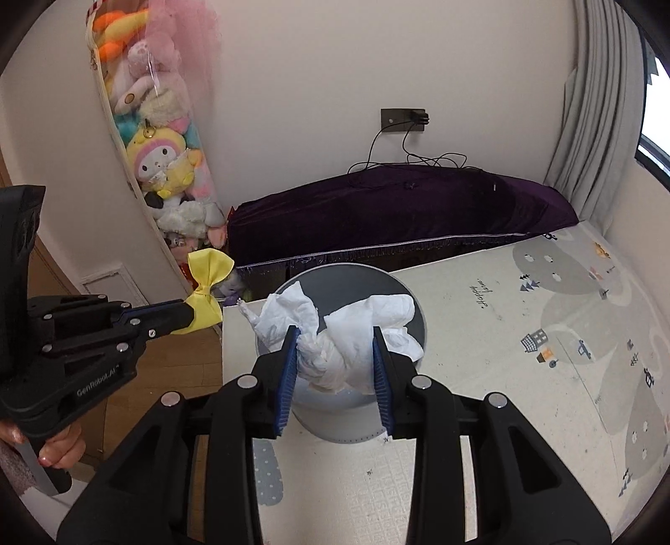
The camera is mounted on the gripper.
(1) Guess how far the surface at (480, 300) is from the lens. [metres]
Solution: 0.636
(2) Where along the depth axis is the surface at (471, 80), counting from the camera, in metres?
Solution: 0.672
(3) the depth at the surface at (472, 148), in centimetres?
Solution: 87.1
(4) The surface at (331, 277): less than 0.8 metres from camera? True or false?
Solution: True.
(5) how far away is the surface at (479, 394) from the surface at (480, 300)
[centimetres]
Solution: 27.3
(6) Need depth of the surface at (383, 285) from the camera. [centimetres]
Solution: 38.2
